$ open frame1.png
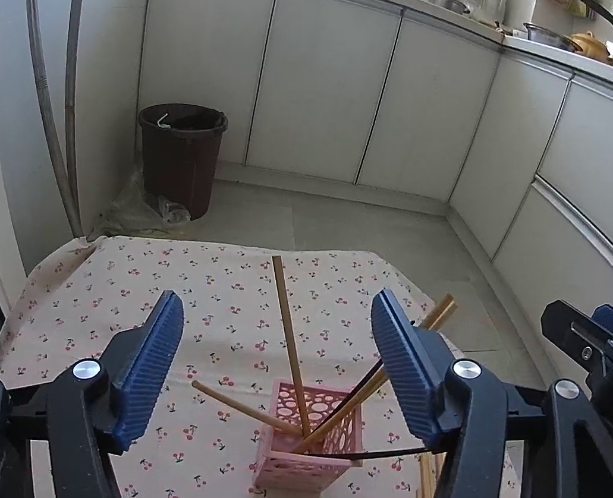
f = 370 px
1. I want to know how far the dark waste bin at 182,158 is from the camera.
35 inches
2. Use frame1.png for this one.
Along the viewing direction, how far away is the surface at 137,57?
37 inches
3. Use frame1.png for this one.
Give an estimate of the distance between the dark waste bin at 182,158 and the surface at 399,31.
31 inches
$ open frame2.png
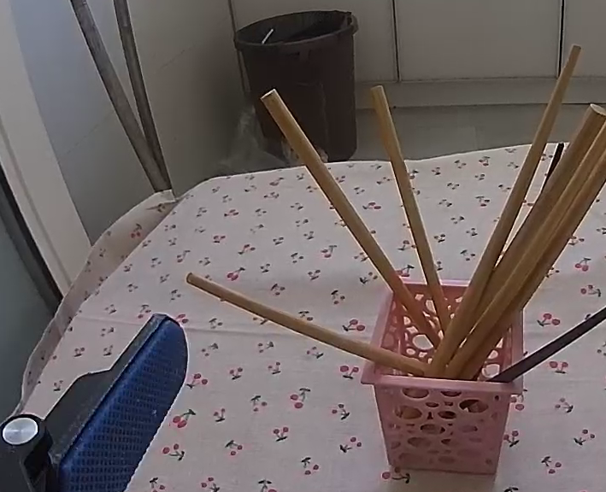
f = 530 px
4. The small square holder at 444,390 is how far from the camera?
9 inches
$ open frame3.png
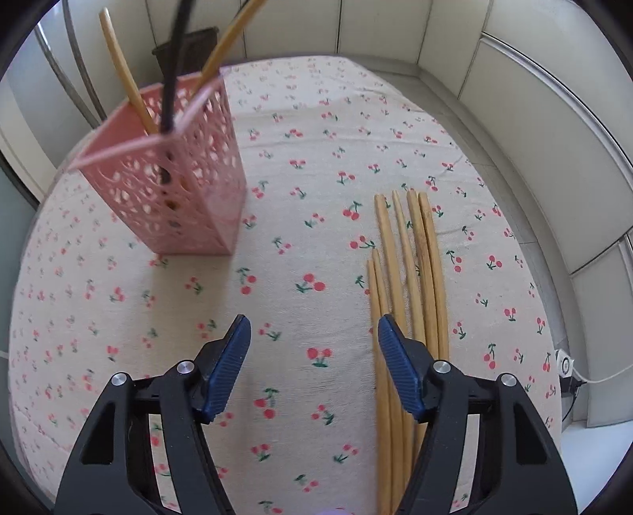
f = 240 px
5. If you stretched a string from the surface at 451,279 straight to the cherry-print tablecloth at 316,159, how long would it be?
6 inches
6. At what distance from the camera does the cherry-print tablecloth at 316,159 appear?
8 inches
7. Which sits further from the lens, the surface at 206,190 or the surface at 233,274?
the surface at 233,274
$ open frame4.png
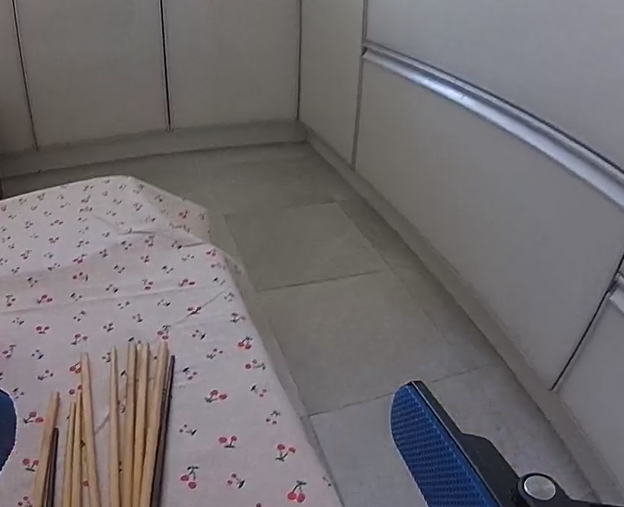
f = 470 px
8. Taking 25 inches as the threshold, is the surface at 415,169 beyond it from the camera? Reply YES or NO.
YES
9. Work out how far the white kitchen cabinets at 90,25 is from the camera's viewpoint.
41 inches
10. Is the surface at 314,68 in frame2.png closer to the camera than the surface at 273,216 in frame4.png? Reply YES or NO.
YES
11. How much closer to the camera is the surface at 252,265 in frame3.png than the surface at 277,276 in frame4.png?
30 inches
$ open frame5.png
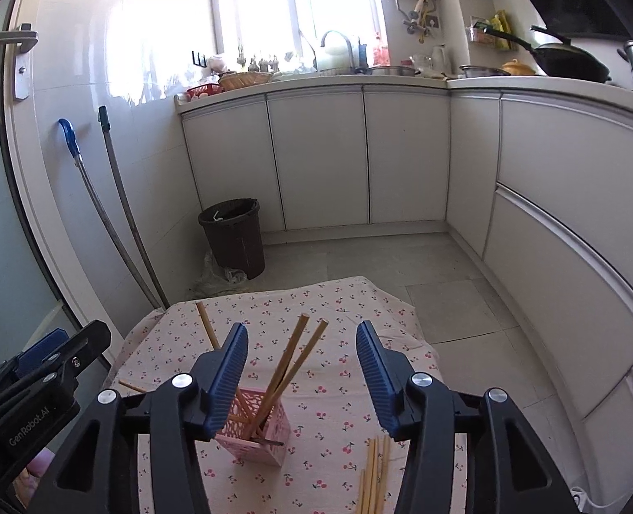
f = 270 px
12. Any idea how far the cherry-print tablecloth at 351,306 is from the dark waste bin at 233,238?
24 inches
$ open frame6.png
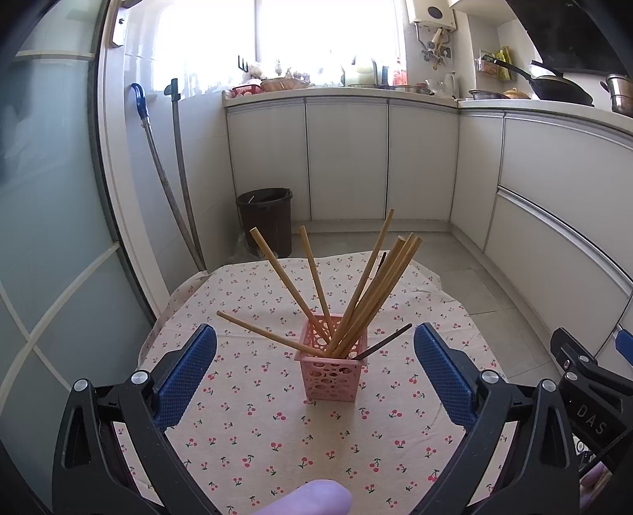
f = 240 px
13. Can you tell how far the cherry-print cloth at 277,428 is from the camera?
10 inches
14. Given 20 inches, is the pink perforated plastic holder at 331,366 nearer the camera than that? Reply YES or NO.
YES
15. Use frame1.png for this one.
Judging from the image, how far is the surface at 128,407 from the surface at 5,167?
23 inches
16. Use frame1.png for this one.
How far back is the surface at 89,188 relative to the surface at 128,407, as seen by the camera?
30 inches
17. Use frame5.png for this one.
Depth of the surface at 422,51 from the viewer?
47 inches
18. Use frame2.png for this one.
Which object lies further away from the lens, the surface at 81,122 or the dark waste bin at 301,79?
the dark waste bin at 301,79
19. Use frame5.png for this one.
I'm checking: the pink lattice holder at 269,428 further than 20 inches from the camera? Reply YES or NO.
NO
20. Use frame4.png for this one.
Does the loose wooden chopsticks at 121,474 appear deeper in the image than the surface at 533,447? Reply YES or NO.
NO
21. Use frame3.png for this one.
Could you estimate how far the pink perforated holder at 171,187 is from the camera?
4 inches
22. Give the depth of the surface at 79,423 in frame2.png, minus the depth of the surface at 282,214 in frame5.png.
-46 inches
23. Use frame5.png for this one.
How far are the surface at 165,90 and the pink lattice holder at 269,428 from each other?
48 inches
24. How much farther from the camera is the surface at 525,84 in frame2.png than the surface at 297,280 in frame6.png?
25 inches
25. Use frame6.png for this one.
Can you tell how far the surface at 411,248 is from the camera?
10 inches
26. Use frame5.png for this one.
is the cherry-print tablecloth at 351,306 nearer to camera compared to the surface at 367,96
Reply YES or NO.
YES
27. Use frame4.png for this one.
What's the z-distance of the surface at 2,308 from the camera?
16 inches
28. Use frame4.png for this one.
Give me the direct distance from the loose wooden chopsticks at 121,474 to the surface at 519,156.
25 inches
